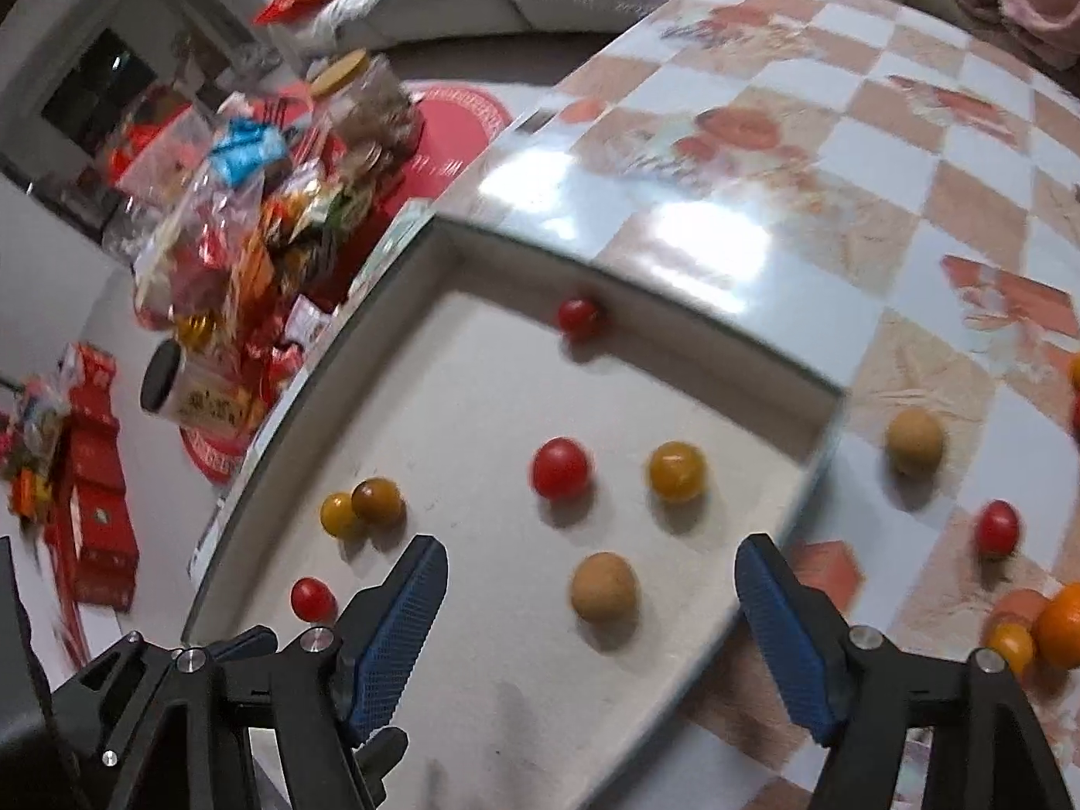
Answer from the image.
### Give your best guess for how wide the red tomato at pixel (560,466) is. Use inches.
~0.9 inches

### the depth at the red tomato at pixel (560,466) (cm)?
~17.2 centimeters

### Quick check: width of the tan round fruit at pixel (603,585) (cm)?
~2.2 centimeters

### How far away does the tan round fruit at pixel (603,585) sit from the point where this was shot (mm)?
~152 millimeters

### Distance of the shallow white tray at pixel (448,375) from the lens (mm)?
~223 millimeters

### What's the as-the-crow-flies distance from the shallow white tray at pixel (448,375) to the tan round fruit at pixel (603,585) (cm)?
~12.7 centimeters

